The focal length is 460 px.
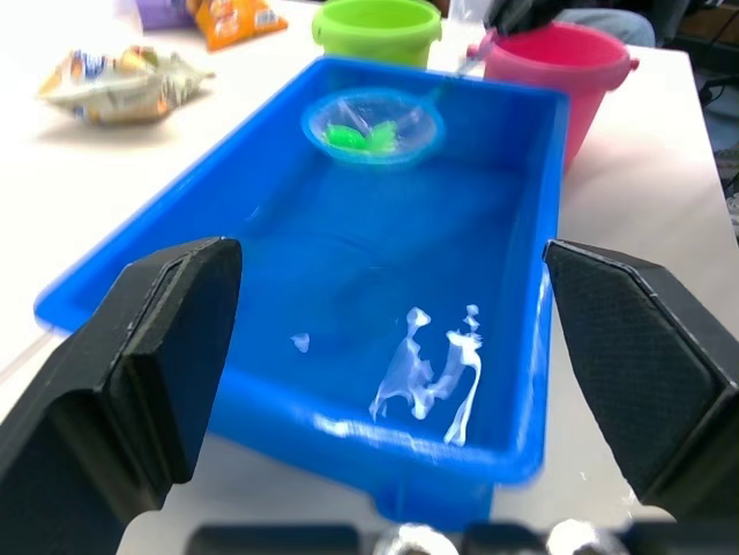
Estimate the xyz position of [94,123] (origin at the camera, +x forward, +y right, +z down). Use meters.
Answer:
(0.410, -0.250, -0.143)

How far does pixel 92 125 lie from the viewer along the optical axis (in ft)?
1.33

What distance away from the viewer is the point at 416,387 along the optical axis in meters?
0.20

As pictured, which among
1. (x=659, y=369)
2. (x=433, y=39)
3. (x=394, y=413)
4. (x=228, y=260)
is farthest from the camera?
(x=433, y=39)

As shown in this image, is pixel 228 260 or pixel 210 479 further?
pixel 210 479

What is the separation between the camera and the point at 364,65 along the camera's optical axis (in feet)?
1.01

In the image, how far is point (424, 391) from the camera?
196 millimetres

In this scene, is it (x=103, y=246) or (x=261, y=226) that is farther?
(x=261, y=226)

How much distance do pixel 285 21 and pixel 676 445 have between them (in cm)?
69.7

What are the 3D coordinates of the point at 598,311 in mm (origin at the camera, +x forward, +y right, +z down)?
(78, 40, 6)

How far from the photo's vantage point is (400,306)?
236 millimetres

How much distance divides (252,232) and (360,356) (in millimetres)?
117

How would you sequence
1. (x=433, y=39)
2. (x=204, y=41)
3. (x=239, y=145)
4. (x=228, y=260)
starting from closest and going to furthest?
1. (x=228, y=260)
2. (x=239, y=145)
3. (x=433, y=39)
4. (x=204, y=41)

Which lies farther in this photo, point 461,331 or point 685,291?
point 461,331

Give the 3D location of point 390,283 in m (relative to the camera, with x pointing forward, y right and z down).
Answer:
(0.249, 0.013, 0.003)

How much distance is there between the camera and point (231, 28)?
0.56m

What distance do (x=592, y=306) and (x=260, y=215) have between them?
0.24 m

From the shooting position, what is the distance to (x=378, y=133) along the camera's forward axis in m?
0.28

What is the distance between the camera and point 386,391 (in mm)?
197

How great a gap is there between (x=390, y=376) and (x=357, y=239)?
0.328 feet

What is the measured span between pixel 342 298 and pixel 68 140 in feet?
1.03

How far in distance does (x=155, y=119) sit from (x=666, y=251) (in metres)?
0.44

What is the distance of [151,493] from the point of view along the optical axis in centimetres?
6.3
